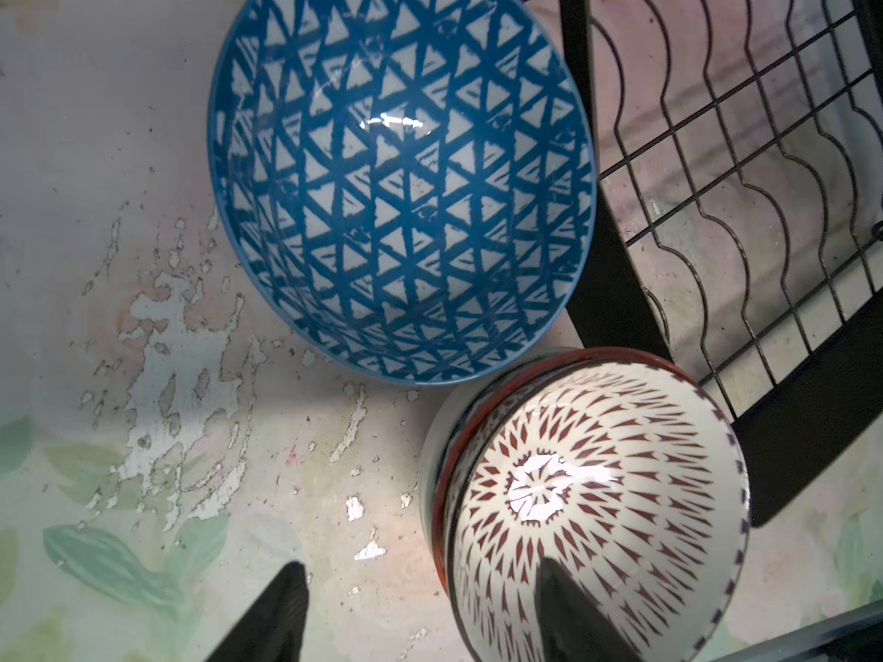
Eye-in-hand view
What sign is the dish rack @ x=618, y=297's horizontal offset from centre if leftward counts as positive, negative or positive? negative
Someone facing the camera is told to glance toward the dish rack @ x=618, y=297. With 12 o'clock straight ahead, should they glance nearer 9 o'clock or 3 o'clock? 9 o'clock
